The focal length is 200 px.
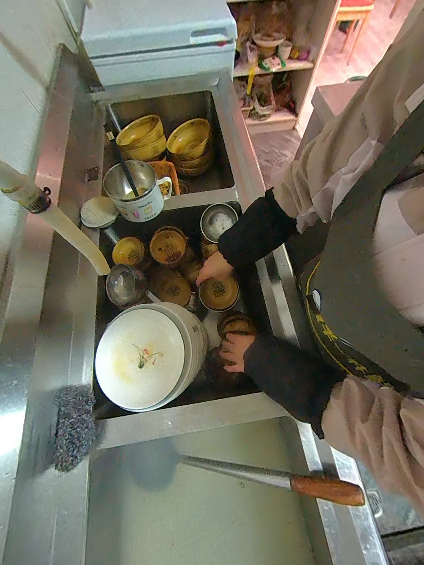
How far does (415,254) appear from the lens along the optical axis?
16.3cm

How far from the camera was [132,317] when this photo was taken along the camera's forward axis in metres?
0.475

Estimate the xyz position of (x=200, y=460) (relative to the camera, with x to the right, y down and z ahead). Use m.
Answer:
(-0.029, 0.439, 0.486)

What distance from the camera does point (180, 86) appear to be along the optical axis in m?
0.779

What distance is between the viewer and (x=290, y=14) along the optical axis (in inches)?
51.56

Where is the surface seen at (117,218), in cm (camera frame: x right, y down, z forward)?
(-27.2, -18.5, 57.1)

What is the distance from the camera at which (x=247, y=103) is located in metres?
1.595

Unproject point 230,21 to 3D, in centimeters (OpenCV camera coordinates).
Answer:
(6.9, -94.8, 71.8)

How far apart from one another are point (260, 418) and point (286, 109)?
236.0 cm

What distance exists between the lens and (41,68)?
0.589 meters

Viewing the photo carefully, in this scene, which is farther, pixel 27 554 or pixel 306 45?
pixel 306 45

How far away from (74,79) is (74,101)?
61 millimetres

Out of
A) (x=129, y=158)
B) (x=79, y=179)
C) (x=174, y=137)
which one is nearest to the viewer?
(x=79, y=179)

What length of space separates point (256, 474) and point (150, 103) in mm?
1256

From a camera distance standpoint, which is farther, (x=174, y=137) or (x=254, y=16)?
(x=254, y=16)

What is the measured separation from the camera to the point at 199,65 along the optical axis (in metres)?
0.770

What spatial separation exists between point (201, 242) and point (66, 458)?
1.930 ft

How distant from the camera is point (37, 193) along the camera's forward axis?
167mm

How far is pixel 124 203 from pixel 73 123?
0.531m

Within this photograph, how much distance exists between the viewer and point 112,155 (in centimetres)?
73.1

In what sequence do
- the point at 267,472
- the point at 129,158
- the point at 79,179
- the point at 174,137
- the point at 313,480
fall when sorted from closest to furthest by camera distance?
the point at 313,480 < the point at 267,472 < the point at 79,179 < the point at 129,158 < the point at 174,137

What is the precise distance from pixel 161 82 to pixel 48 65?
374 mm

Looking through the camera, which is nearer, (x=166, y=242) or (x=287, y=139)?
(x=166, y=242)
